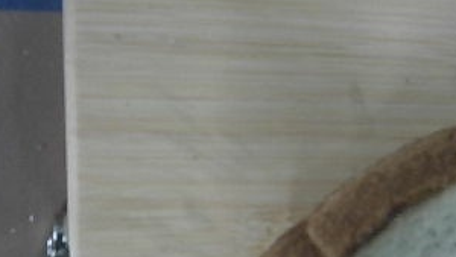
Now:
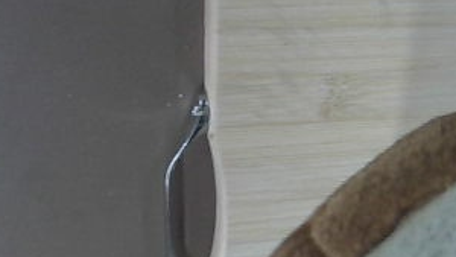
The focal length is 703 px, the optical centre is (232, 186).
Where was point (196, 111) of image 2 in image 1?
[51, 250]
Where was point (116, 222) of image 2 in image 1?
out of view
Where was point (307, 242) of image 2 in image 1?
moved
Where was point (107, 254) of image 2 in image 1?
out of view
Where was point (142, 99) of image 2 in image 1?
out of view
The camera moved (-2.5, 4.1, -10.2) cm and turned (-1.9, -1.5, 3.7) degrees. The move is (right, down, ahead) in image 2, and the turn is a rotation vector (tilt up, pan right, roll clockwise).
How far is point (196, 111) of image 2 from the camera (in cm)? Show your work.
Same point in image 1: (51, 250)
Lens distortion: small
Without the rotation = (51, 250) rotated by (1.9, 1.5, -3.7) degrees = (75, 237)
Shift in y = 237 − 111 = 126 px
Pixels from centre = 237 − 186 = 51 px
Depth = (focal length × move down − pixels from centre × move ahead) / shift = (703 × 4.1 − 51 × (-10.2)) / 126 = (2882.3 − (-520.2)) / 126 = 3402.5 / 126 = 27.0 cm
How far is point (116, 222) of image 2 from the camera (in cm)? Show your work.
Same point in image 1: out of view, so can't triangulate
Depth ≈ 30.5 cm
